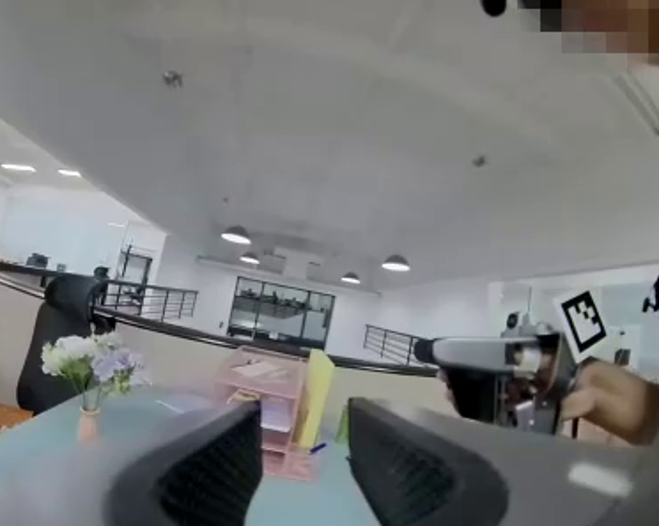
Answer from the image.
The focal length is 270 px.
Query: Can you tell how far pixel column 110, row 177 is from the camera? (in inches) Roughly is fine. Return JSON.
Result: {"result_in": 105}
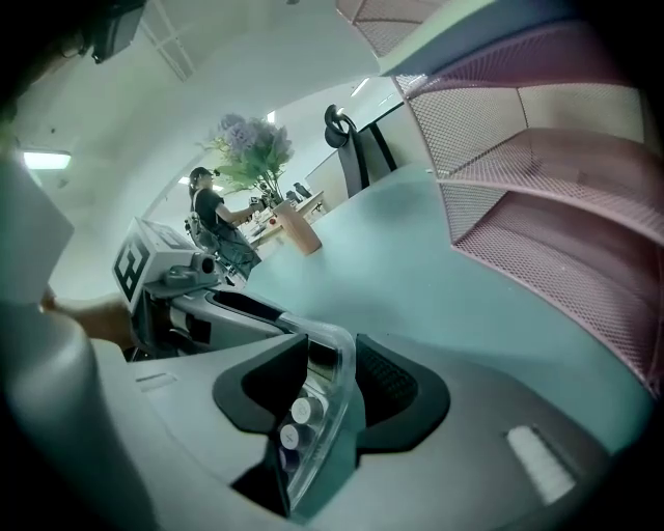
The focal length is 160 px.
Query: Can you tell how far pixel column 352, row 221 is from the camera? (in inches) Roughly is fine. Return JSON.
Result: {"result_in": 16}
